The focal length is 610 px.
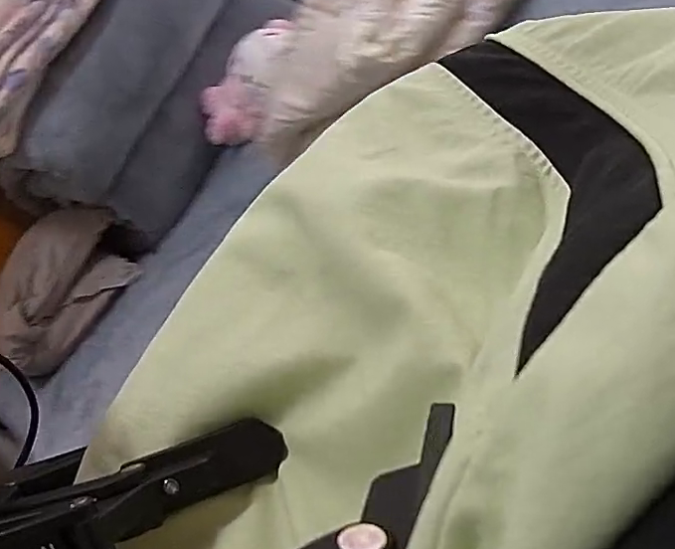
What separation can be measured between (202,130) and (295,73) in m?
0.44

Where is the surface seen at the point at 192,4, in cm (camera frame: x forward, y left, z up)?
(95.2, 26.8, 44.8)

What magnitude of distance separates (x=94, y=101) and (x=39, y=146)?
0.364ft

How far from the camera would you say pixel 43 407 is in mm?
940

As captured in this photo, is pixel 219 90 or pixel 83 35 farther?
pixel 219 90

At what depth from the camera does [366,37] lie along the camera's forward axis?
53.4cm

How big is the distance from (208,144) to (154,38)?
209mm

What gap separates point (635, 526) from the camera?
0.07 meters

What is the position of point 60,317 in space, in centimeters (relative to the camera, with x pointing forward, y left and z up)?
(98.0, 48.7, -7.4)

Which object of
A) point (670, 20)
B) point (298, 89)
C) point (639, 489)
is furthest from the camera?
point (298, 89)

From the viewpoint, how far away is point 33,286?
3.204ft

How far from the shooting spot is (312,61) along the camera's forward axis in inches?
23.48

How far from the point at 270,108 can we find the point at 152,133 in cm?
39.8

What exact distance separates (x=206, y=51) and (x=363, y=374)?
0.98 metres

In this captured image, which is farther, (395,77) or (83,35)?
(83,35)

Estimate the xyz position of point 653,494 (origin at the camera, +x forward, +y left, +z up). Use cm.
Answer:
(6.5, -3.8, -2.8)

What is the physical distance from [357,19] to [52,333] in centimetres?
75.1

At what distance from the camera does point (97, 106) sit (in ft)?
2.88

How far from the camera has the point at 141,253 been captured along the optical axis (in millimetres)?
1036

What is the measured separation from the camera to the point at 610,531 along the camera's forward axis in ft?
0.21

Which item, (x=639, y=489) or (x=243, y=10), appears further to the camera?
(x=243, y=10)

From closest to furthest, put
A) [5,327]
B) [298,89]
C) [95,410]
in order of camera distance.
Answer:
[298,89]
[95,410]
[5,327]

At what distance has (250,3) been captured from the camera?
1089mm
